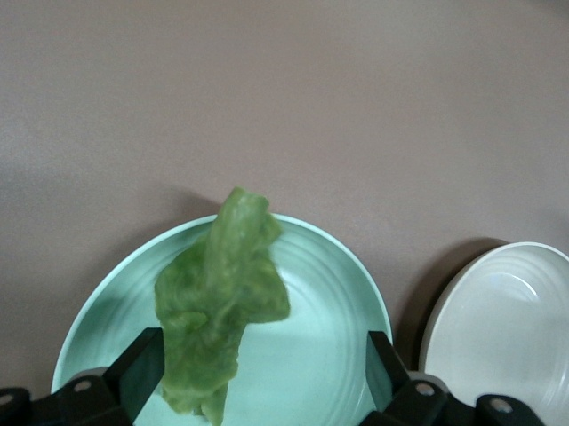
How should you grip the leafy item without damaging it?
Close the jaws gently around its thicker stem end, since the leaf can tear or crush easily.

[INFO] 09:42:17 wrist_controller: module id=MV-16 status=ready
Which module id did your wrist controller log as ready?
MV-16

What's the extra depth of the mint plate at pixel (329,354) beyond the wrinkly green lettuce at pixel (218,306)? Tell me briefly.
Approximately 6.3 centimetres.

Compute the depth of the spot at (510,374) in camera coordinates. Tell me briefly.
30.3 centimetres from the camera.

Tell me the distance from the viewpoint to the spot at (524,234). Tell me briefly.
31.1 centimetres.

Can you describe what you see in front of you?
A green lettuce leaf rests on a mint-colored plate between two black gripper jaws, with a white dish to the right on a plain grayish-brown surface.

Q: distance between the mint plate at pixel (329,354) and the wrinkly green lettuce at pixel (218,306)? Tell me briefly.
Approximately 10.2 centimetres.

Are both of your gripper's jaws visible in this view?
Yes, both are visible.

